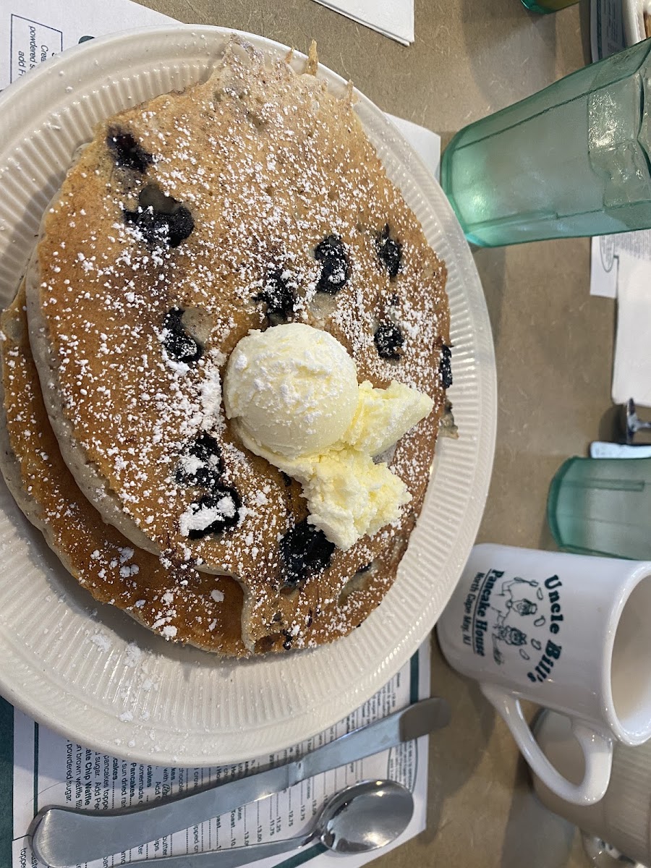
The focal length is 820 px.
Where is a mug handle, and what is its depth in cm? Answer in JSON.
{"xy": [543, 765], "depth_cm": 33.2}
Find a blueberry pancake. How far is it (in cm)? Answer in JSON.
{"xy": [187, 299], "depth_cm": 25.7}
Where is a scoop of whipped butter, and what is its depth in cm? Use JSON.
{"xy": [321, 425], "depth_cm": 26.5}
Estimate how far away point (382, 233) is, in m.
0.31
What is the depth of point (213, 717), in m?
0.29
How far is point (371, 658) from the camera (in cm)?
32.3
